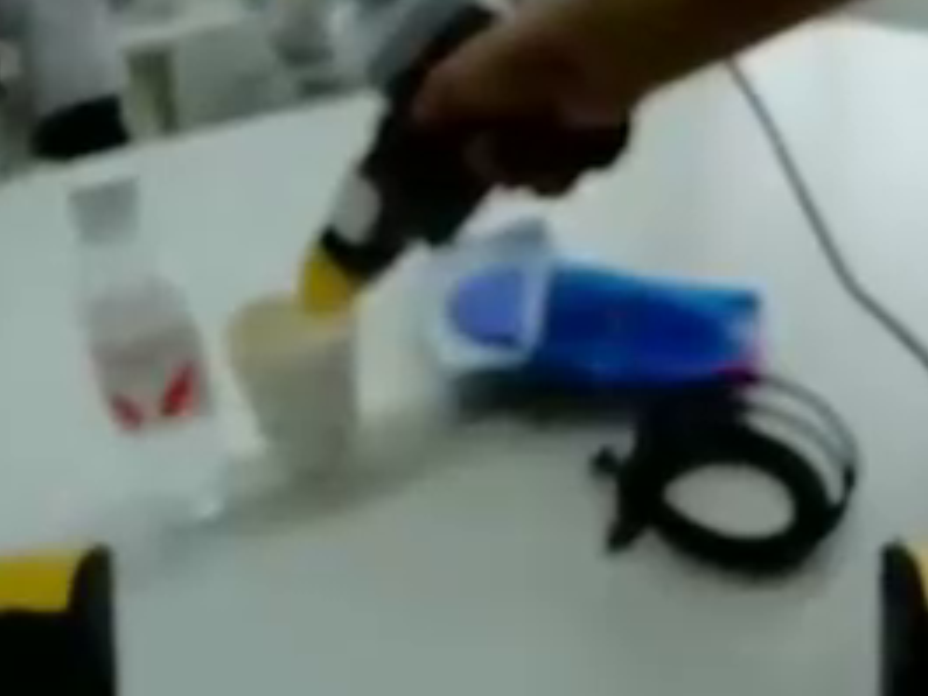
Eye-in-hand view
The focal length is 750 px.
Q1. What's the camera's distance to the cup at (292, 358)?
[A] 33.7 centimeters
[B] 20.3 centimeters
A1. A

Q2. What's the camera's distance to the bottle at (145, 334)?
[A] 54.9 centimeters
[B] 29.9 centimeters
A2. B

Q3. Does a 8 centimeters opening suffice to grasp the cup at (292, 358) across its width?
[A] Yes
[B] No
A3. A

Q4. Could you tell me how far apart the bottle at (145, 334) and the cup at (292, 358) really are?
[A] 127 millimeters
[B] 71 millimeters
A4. B

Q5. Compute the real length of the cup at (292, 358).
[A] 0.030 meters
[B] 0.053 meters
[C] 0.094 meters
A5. C

